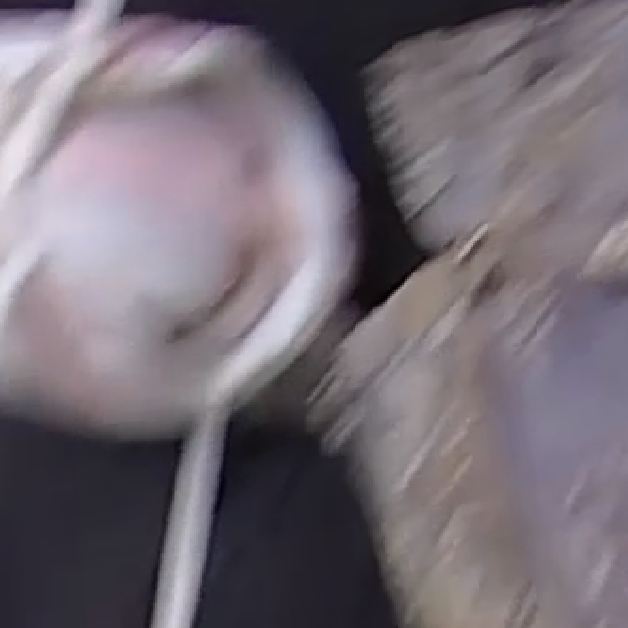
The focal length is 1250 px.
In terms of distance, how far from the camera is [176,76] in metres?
0.400

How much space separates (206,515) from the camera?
43.2 cm

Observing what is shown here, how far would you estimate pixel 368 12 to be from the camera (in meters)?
0.541

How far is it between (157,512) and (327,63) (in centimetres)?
22.0

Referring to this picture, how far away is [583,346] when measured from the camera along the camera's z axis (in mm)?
301

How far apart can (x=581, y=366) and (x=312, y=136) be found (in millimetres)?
160

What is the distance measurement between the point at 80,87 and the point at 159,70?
0.026 m

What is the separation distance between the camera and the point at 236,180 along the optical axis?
16.56 inches

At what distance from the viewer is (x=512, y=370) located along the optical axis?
316mm

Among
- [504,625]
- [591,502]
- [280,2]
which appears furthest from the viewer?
[280,2]

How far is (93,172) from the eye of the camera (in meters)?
0.402

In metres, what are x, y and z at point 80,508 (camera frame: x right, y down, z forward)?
(-0.082, 0.068, 0.444)

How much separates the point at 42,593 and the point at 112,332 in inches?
4.60

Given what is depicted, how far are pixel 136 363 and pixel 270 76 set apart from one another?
0.349ft

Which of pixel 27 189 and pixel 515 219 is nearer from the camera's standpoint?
pixel 515 219

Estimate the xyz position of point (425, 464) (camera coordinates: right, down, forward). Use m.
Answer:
(0.034, 0.046, 0.399)

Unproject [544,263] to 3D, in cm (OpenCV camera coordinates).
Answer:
(5.5, -1.3, 31.0)

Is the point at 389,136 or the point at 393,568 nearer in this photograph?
the point at 393,568

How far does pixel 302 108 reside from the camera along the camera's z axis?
1.401 ft

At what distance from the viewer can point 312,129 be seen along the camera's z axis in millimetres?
428

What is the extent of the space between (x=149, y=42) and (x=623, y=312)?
0.193 meters

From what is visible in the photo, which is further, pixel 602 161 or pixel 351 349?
pixel 351 349

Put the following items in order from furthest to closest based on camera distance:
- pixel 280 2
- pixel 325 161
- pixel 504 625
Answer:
pixel 280 2 → pixel 325 161 → pixel 504 625
